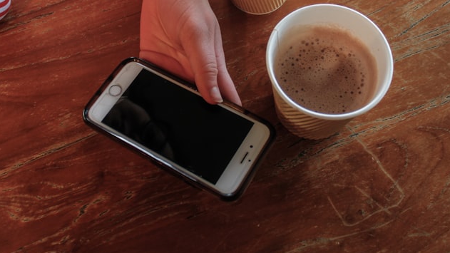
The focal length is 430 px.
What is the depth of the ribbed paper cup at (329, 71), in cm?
45.9
